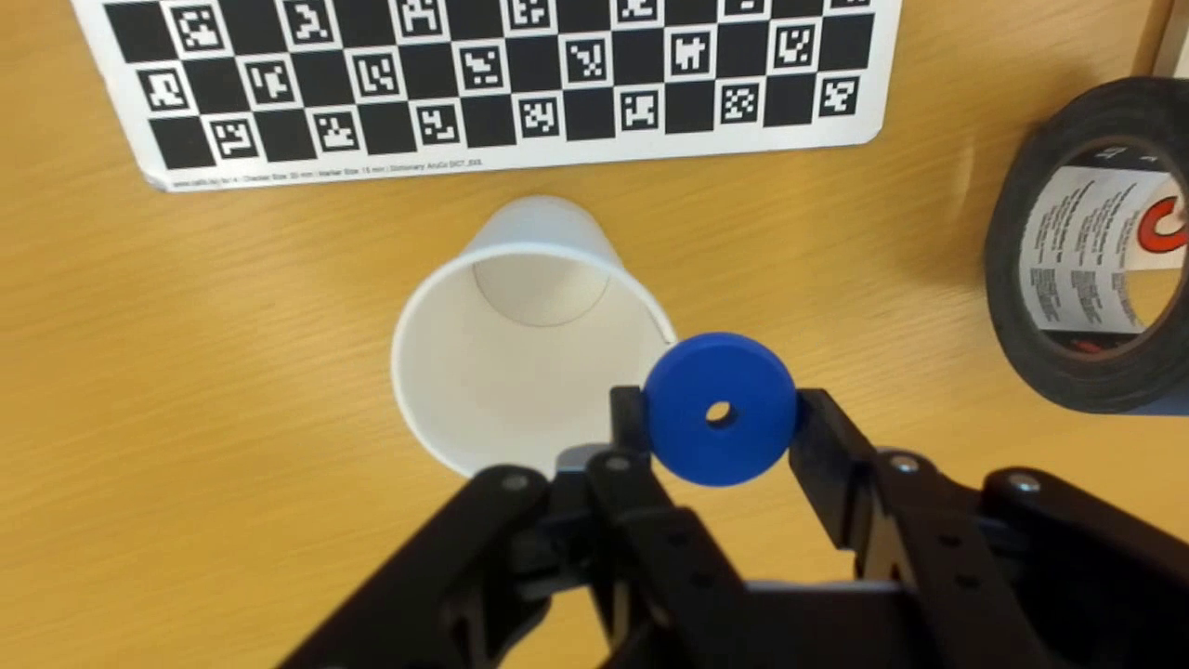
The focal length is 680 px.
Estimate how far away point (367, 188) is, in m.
0.29
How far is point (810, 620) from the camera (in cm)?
8.9
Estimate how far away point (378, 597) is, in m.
0.09
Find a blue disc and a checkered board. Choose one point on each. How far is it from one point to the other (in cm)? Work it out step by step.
Blue disc: pixel (720, 444), depth ≈ 16.5 cm
Checkered board: pixel (279, 91), depth ≈ 26.1 cm
Offset in the image plane ≈ 19.4 cm
Depth offset = 26.1 - 16.5 = 9.6 cm
Straight-line distance = √(offset in the image plane² + depth offset²) = √(19.4² + 9.6²) = 21.6 cm
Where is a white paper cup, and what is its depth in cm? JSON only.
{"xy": [534, 328], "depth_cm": 31.9}
